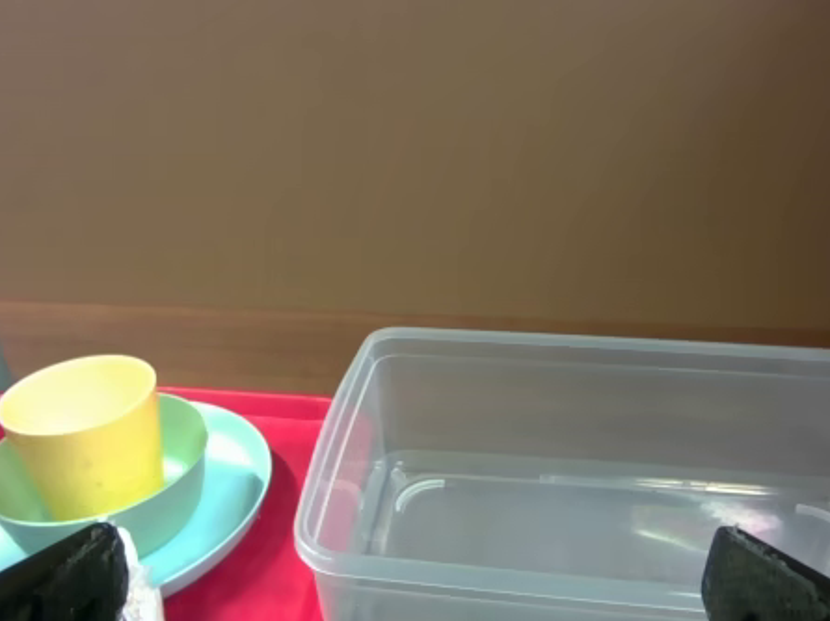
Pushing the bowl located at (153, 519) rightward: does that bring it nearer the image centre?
yes
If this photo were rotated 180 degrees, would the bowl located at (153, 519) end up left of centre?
no
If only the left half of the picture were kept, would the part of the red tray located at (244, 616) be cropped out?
no
